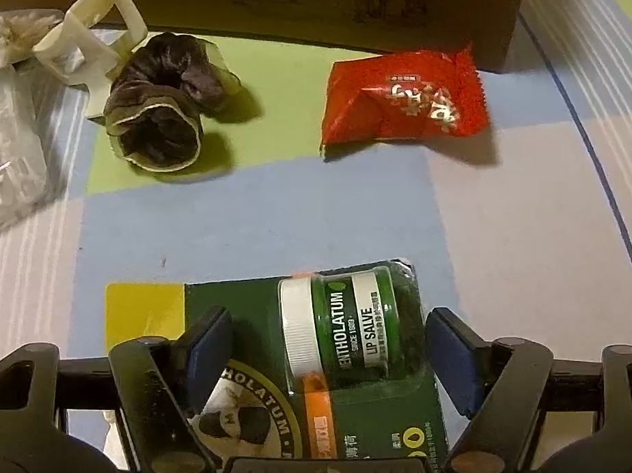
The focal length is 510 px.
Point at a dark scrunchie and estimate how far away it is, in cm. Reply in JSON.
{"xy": [165, 112], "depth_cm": 18.9}
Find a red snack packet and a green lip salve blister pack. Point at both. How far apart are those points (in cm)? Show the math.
Red snack packet: pixel (404, 105), depth ≈ 19.1 cm
Green lip salve blister pack: pixel (348, 338), depth ≈ 13.9 cm
Gap across the image ≈ 7.8 cm
Depth gap = 19.1 - 13.9 = 5.2 cm
Total distance = √(gap across the image² + depth gap²) = √(7.8² + 5.2²) = 9.4 cm
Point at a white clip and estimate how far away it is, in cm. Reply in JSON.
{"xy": [89, 38], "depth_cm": 18.0}
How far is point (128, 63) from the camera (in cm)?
20.5
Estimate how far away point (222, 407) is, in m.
0.150
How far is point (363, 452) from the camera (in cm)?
14.6
